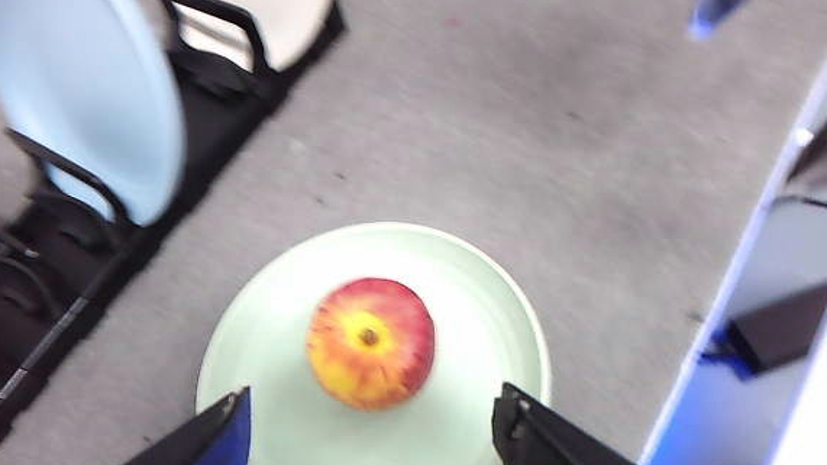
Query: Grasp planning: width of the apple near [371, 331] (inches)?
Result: Somewhere near 2.6in.
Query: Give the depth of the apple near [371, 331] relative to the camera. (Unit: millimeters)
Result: Maybe 330mm.
